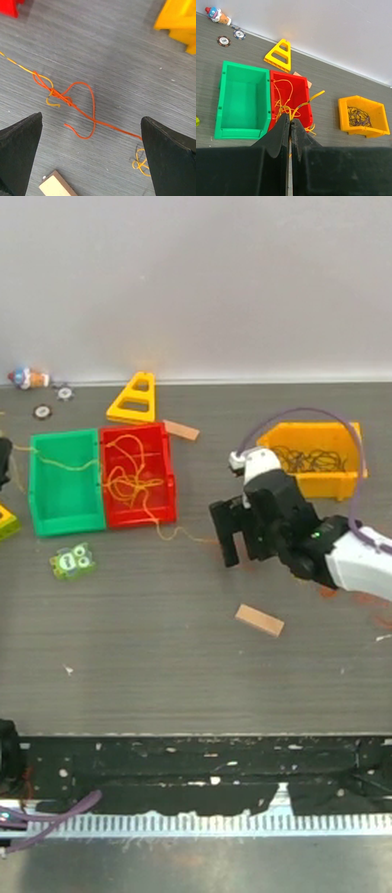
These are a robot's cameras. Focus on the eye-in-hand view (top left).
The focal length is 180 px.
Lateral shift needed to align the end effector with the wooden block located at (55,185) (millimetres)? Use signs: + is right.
-44
